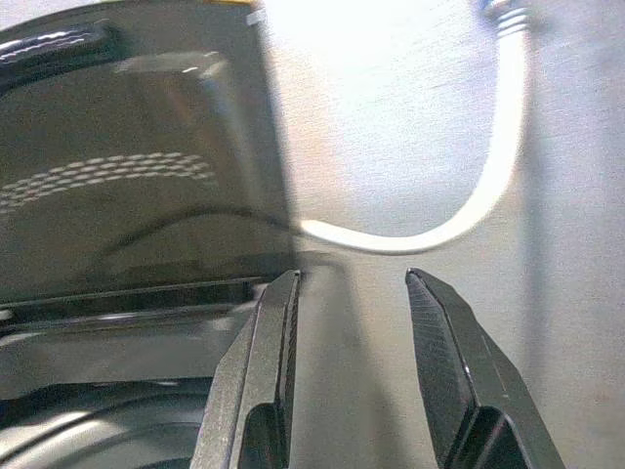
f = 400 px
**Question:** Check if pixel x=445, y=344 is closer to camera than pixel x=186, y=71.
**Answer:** yes

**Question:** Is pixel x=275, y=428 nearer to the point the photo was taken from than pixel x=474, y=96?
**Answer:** yes

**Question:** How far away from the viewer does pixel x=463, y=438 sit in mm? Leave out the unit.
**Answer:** 71

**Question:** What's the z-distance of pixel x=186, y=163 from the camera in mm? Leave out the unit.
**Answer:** 374

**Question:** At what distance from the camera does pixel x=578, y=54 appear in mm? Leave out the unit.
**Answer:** 407

